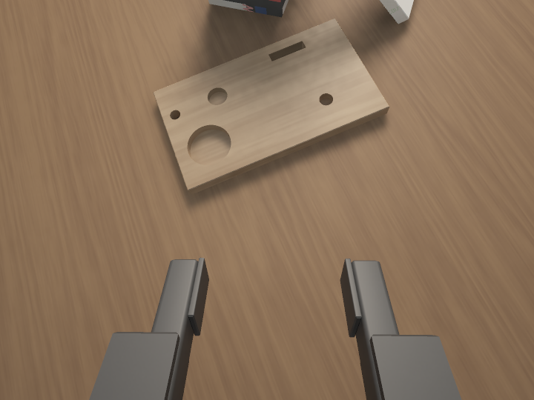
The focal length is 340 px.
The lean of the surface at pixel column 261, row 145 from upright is 90°.
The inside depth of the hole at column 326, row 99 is 0.7 centimetres.
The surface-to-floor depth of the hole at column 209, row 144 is 0.7 centimetres.
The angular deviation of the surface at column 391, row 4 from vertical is 1°.
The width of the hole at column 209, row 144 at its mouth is 3.3 centimetres.
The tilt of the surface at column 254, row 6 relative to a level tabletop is 90°.
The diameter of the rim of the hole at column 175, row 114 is 0.8 centimetres.
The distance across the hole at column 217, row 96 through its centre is 1.6 centimetres.
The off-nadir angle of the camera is 18°.
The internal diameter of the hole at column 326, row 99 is 1.0 centimetres.
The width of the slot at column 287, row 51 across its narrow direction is 0.7 centimetres.
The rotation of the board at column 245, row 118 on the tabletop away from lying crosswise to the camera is 22°.
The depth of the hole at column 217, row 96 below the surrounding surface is 0.5 centimetres.
